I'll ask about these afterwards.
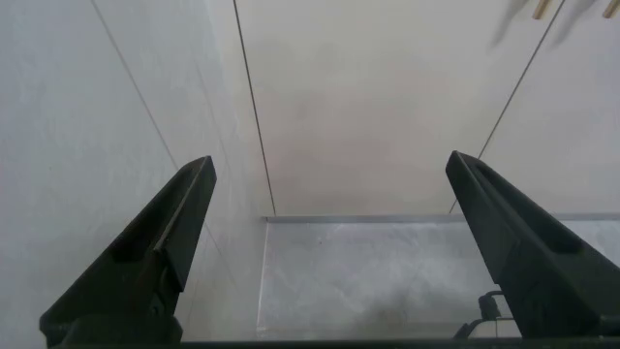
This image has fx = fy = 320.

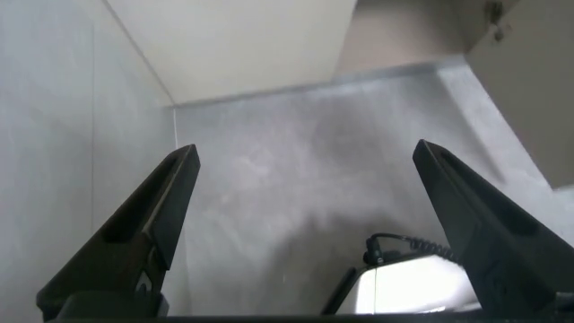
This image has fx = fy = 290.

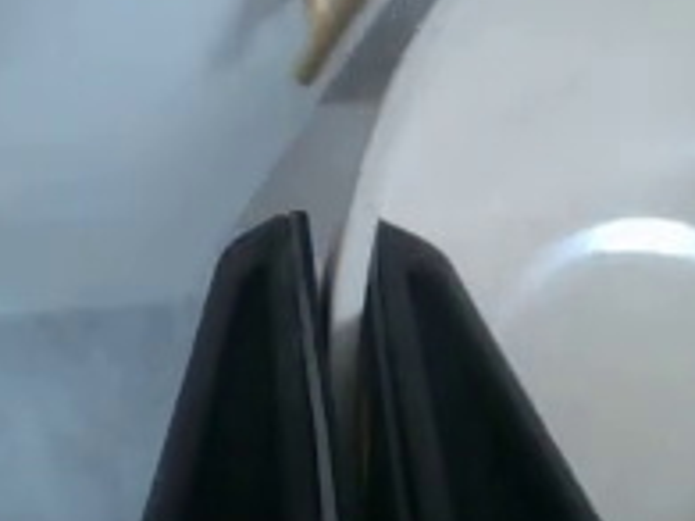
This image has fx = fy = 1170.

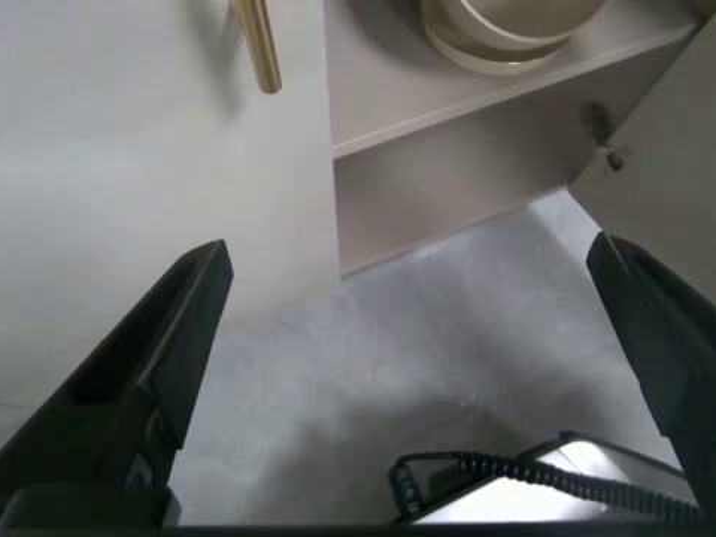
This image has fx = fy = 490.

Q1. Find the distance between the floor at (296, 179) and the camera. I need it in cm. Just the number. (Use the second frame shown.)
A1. 79.0

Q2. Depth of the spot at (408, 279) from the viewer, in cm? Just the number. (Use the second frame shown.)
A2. 49.4

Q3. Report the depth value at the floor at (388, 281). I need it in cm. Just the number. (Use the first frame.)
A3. 72.9

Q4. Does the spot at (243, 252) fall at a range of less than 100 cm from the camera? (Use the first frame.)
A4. yes

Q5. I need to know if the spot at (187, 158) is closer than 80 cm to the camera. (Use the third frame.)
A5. yes

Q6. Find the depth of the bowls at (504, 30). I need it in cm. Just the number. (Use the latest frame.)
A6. 36.9

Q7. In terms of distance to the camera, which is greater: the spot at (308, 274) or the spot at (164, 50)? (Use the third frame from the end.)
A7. spot at (308, 274)

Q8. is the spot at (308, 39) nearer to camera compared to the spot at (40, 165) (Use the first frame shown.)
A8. no

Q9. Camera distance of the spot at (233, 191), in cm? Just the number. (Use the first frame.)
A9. 50.5

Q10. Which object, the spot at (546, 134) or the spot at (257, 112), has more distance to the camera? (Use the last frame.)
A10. spot at (546, 134)

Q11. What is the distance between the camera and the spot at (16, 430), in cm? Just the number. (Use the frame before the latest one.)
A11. 90.4

